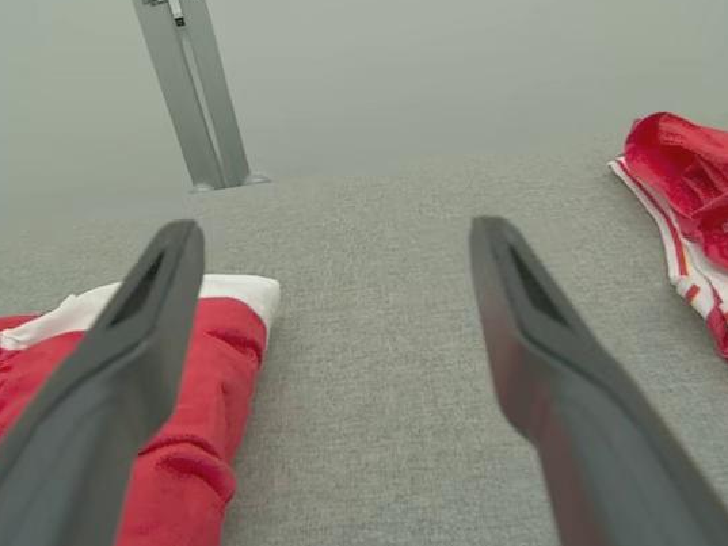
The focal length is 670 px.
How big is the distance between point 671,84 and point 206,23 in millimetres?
530

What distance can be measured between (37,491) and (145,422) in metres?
0.020

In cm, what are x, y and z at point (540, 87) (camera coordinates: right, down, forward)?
(20.1, -21.2, 76.2)

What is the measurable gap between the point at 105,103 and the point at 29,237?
0.340 m

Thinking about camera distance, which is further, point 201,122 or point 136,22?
point 201,122

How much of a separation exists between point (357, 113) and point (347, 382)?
20.80 inches

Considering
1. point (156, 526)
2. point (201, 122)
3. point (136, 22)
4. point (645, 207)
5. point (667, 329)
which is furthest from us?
point (201, 122)

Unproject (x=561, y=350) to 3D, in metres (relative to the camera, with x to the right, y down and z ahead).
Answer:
(0.024, 0.009, 0.085)

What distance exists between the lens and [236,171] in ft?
2.687

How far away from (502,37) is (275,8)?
252 millimetres

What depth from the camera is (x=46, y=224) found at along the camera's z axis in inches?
19.38

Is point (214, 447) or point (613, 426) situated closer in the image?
point (613, 426)

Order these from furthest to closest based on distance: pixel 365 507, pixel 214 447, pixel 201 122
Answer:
pixel 201 122 → pixel 365 507 → pixel 214 447

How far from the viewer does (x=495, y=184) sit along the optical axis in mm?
438

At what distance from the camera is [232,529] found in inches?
10.04

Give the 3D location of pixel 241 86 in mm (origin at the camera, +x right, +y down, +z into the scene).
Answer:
(-142, -218, 755)

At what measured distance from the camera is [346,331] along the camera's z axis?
331mm

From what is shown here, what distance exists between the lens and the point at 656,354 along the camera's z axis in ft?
0.965

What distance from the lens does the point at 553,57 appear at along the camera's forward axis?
742 millimetres

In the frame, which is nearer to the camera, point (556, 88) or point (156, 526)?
point (156, 526)

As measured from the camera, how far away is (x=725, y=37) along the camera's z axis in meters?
0.732

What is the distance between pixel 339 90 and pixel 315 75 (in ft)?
0.110

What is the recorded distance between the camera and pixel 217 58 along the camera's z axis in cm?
73.7
